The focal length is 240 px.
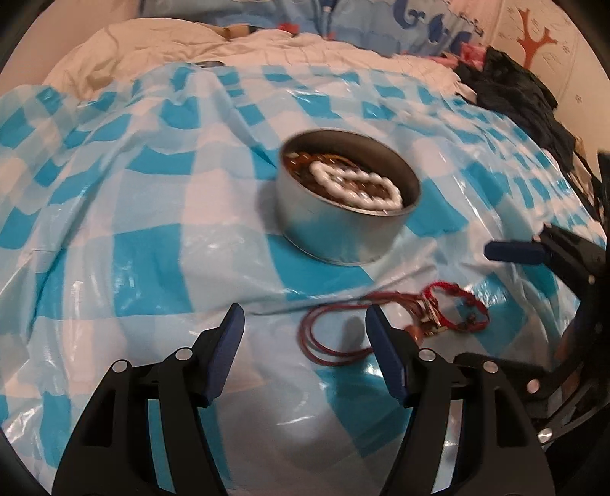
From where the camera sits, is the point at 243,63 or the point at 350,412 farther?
the point at 243,63

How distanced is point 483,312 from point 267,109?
1.006 ft

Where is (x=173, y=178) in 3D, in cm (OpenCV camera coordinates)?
(-9.5, -5.1, 14.8)

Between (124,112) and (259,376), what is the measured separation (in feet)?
1.08

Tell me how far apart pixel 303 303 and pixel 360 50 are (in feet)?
3.03

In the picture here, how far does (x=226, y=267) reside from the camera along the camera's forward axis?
125 mm

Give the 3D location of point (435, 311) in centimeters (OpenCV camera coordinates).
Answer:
(8.7, 4.1, 13.3)

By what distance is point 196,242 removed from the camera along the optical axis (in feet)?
0.41

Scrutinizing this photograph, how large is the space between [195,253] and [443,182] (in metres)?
0.22

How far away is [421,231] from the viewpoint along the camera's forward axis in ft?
0.55

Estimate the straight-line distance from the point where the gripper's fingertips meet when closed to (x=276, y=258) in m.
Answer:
0.04

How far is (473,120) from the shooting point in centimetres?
44.8

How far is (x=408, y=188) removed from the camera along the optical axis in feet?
0.51

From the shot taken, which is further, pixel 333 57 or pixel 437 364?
pixel 333 57

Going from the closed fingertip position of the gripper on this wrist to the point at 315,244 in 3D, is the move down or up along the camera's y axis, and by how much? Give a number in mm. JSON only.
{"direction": "up", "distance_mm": 37}

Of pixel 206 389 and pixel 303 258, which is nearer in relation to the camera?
pixel 206 389

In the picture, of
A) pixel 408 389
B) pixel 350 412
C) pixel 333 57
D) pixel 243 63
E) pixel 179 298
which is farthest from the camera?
pixel 333 57

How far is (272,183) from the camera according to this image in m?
0.19

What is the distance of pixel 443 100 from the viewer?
439mm

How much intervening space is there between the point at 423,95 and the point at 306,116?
0.36m

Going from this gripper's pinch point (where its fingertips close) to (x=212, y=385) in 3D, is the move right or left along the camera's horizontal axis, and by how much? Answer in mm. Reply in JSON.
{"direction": "left", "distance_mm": 31}

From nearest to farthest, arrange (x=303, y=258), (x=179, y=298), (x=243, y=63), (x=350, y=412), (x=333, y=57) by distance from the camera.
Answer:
(x=350, y=412) → (x=179, y=298) → (x=303, y=258) → (x=243, y=63) → (x=333, y=57)

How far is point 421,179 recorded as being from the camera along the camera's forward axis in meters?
0.19

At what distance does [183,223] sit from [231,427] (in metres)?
0.12

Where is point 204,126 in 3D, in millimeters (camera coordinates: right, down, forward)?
(-112, -139, 224)

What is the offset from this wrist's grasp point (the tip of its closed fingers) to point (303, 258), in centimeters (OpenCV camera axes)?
(0.1, -2.9, 1.8)

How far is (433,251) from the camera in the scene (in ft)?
0.48
